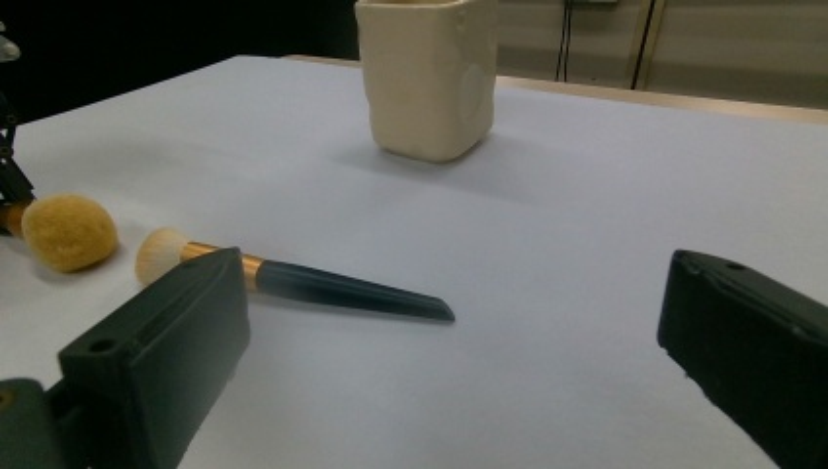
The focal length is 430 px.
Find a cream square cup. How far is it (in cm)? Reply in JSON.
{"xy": [426, 38], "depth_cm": 26.2}
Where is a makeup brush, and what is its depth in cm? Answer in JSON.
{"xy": [286, 280], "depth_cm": 20.8}
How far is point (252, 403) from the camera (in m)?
0.169
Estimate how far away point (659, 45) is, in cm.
127.8
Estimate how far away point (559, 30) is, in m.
1.377
